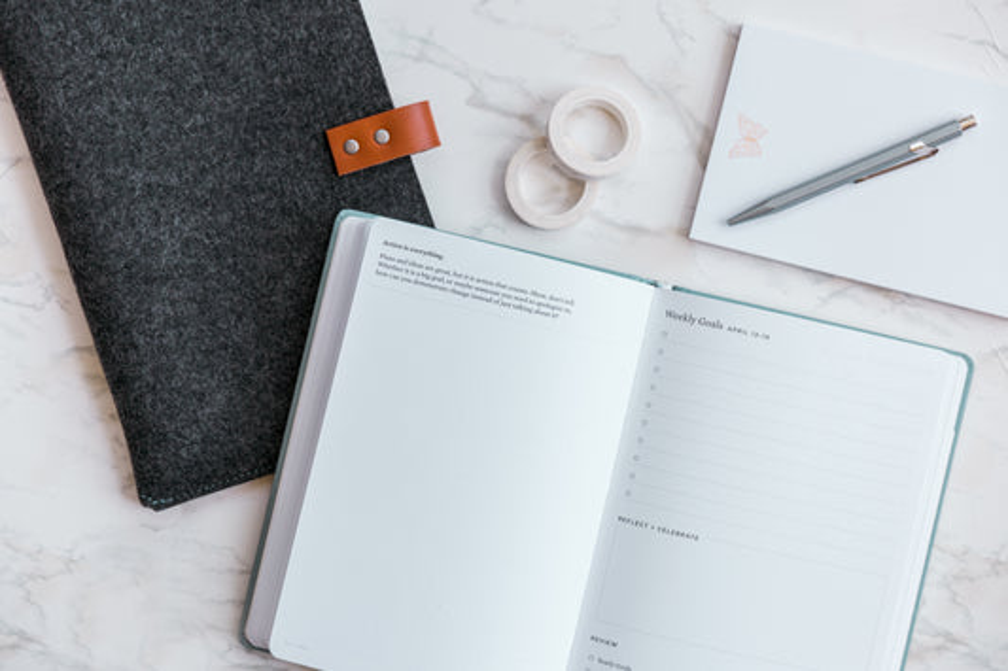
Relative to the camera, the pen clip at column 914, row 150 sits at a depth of 58.9 cm.
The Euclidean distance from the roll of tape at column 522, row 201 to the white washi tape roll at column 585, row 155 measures 4.0 cm.
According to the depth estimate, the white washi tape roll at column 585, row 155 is 60.2 cm from the camera.
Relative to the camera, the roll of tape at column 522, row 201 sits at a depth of 60.3 cm.
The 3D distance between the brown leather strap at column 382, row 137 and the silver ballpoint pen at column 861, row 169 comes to 24.5 cm.
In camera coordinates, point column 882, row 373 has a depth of 58.1 cm.
